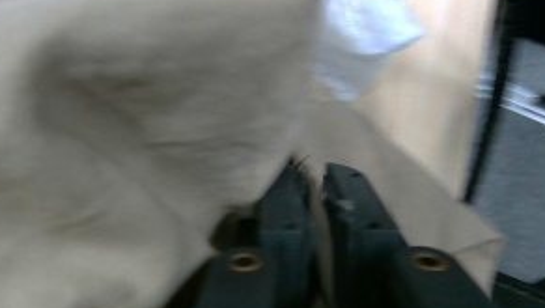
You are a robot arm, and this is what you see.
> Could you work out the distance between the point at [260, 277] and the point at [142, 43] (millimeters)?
59mm
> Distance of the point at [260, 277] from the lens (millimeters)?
67mm
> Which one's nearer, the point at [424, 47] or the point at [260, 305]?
the point at [260, 305]
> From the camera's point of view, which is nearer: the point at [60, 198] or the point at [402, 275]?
the point at [402, 275]
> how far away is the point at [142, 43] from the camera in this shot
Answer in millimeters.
93mm
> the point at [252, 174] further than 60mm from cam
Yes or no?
yes
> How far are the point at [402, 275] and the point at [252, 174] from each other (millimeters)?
51mm
